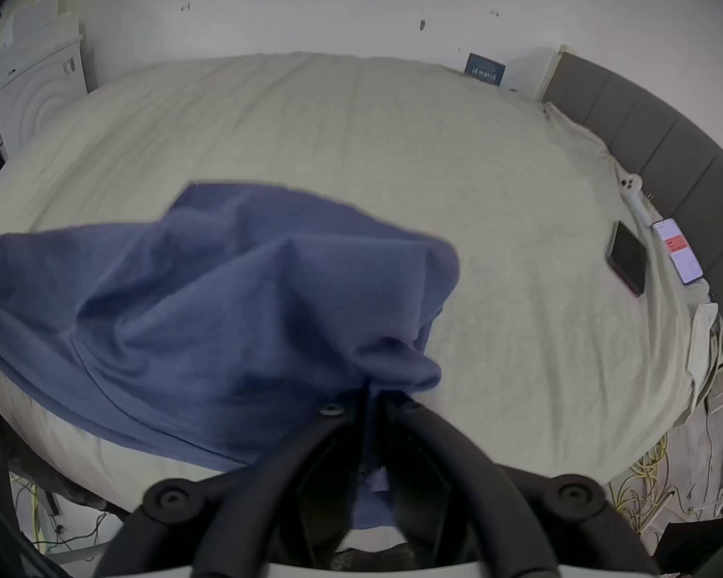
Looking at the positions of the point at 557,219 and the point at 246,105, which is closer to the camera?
the point at 557,219

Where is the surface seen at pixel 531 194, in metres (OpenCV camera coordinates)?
(0.216, -0.120, 0.278)

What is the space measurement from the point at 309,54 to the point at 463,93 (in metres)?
0.55

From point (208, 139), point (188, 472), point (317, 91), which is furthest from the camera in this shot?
point (317, 91)

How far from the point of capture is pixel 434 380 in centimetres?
14.2

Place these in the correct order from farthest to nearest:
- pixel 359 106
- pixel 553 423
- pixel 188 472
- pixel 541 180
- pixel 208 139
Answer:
1. pixel 359 106
2. pixel 541 180
3. pixel 208 139
4. pixel 553 423
5. pixel 188 472

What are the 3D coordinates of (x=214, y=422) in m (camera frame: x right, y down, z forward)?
(-0.079, 0.072, 0.117)

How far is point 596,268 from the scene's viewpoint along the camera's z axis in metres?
0.23

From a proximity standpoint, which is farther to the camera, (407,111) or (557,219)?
(407,111)

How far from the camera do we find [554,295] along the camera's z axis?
199 mm

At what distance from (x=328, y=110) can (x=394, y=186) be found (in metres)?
0.19

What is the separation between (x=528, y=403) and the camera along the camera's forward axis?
14.7cm

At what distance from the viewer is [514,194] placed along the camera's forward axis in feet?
0.88

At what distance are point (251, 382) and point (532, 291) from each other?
22.2 cm

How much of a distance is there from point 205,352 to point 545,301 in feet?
0.84

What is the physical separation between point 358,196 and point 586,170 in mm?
517

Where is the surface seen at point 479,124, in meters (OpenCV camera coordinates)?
(0.205, -0.288, 0.376)

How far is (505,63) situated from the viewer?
728mm

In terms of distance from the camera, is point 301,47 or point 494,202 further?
point 301,47

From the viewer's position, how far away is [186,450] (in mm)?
109

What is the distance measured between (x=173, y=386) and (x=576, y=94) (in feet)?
4.03

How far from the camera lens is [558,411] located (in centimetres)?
14.4

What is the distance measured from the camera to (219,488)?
0.05 meters
